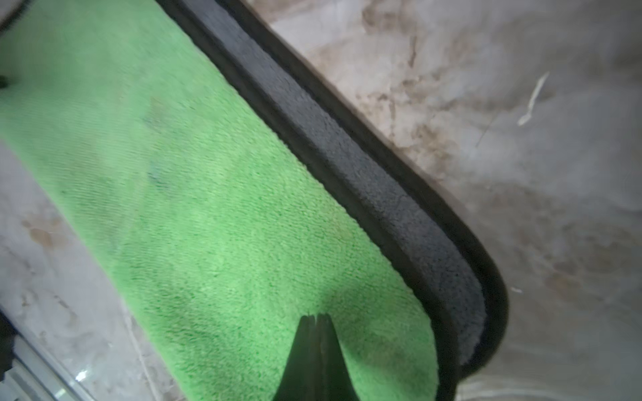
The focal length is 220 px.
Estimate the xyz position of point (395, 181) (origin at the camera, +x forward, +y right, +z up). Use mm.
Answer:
(96, 34, 7)

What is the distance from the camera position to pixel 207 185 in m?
0.115

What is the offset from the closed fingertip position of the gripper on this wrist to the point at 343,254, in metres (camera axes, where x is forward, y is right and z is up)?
(0.008, 0.012, 0.027)

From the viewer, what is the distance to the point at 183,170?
11.9 cm

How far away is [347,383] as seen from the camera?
6.1cm

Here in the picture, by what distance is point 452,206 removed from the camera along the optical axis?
91 millimetres

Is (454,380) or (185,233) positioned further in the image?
(185,233)

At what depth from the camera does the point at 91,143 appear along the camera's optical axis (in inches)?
5.42

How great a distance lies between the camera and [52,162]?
14.3 cm

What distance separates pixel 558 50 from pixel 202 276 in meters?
0.170

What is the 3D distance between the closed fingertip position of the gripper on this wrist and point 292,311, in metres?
0.018

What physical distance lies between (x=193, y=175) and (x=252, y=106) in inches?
1.79

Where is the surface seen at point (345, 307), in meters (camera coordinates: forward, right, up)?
(0.103, 0.014, -0.046)

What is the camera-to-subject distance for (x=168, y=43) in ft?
0.389

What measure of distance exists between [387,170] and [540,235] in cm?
6.0

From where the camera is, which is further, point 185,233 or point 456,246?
point 185,233

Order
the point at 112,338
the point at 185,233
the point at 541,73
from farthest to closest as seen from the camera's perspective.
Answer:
1. the point at 112,338
2. the point at 185,233
3. the point at 541,73

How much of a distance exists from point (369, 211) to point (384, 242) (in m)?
0.014

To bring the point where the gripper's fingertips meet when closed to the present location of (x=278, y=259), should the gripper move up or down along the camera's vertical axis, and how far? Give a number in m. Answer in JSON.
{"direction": "up", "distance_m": 0.023}

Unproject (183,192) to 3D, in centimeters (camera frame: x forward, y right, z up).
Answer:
(11.9, -7.0, 0.3)

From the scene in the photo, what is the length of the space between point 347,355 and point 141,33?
188 mm

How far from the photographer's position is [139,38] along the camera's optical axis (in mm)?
123

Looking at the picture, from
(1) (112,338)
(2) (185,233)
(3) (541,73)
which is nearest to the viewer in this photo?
(3) (541,73)

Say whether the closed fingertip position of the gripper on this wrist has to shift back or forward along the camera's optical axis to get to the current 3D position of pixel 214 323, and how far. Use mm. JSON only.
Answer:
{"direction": "forward", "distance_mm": 22}

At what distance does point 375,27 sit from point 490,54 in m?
0.044

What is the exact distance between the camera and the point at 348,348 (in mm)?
103
